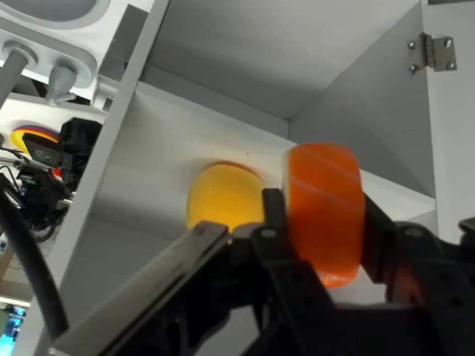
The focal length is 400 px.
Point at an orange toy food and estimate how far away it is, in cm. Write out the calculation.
Position in the image: (324, 196)
Endpoints: (317, 143), (334, 286)
Apparent size = √((334 − 317)² + (286 − 143)²) = 144 px
True size ≈ 5.7 cm
Distance = focal length × true size ÷ apparent size = 400 × 5.7 ÷ 144 = 15.8 cm
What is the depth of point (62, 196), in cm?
141.8
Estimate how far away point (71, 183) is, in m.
1.075
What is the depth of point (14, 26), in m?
0.438
